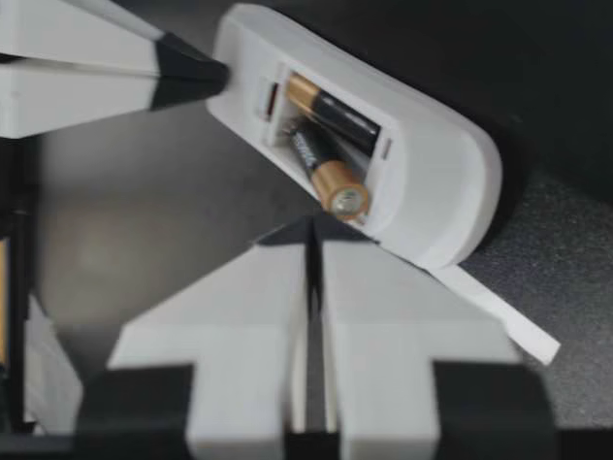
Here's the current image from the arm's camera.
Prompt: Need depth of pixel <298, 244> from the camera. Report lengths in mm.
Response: 102 millimetres, roughly.

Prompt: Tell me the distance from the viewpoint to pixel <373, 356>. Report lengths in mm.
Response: I'd say 64 millimetres.

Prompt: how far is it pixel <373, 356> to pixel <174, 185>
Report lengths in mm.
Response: Around 311 millimetres.

